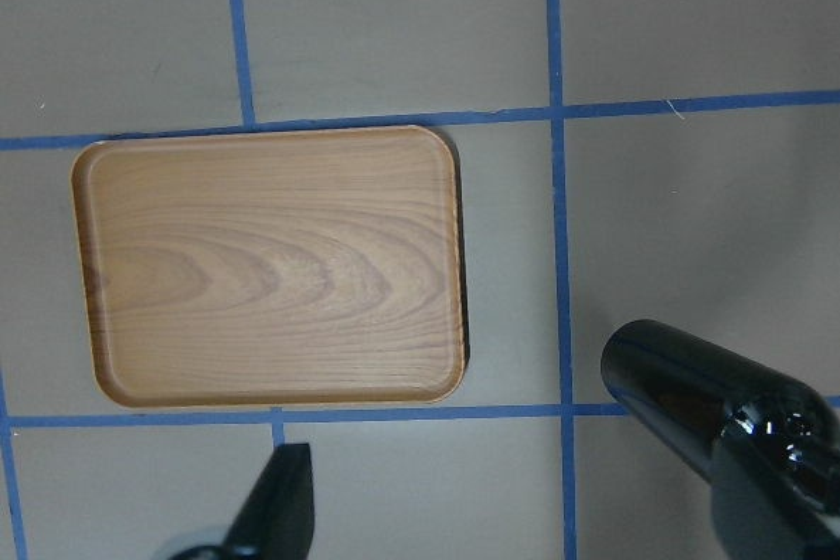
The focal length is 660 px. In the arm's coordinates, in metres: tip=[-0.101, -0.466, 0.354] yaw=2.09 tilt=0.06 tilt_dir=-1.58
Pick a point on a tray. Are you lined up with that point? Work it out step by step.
Tray: at (278, 268)
Going straight down, the gripper lands at: (500, 255)
Offset right in the image ≈ -0.180 m
Offset up in the image ≈ -0.007 m
Image right, in the arm's axes = (cos(yaw), sin(yaw)) = (cos(2.09), sin(2.09)) = (-0.496, 0.868)
Image up, in the arm's axes = (-sin(yaw), cos(yaw)) = (-0.868, -0.496)
Move = offset right · image right + offset up · image up = -0.180 · (-0.496, 0.868) + (-0.007) · (-0.868, -0.496) = (0.095, -0.153) m
Goal = tip + move = (-0.101, -0.466) + (0.095, -0.153) = (-0.006, -0.619) m
Length of the move = √(0.095² + (-0.153)²) = 0.180 m
Lined up (within 0.02 m)? 0.180 ≥ 0.02, so no
